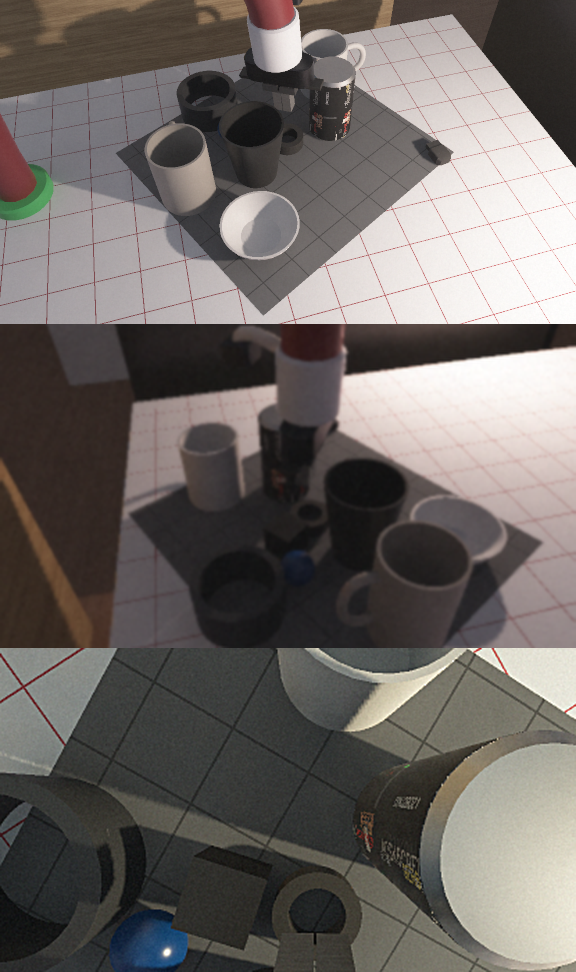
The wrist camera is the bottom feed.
Reaching the roll of tape near (317, 881) means the fingers travel 0.1cm right, 1.2cm up and 5.5cm forward.
Moving straight along its axis, the tool tip reaches the level of the cube after 3.4cm.
The axial distance from the jaws to the ball is 3.2cm.
With respect to the gripper tips, the lateral displacement of the cube is 4.6cm left.
To point straight at the cube, the robot's hand shifts in its camera picture up.
Seen from the wrist camera, the ball is offset from the fingertips by 8.2cm left.
